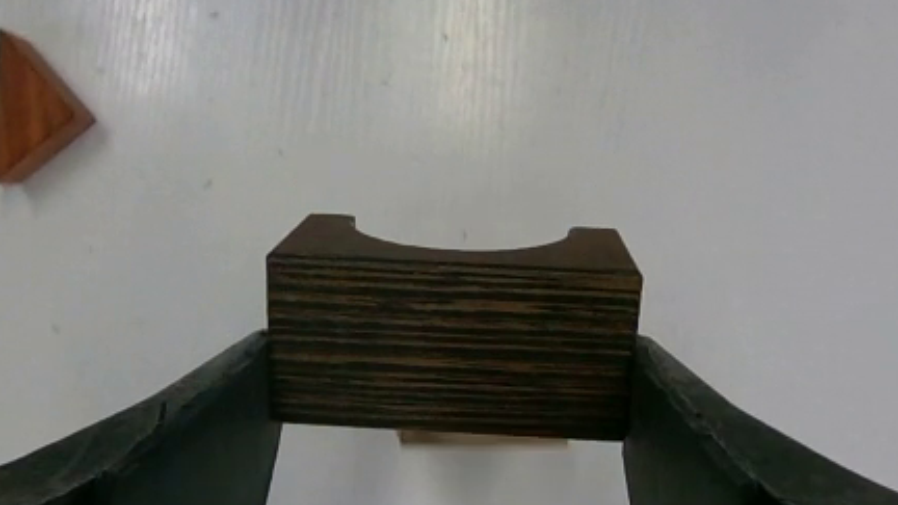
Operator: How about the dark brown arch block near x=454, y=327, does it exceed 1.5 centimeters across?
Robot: Yes
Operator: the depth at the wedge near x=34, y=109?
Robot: 31.1 centimeters
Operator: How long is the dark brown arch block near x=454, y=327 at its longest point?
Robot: 6.1 centimeters
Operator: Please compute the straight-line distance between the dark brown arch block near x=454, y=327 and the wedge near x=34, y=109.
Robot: 25.0 centimeters
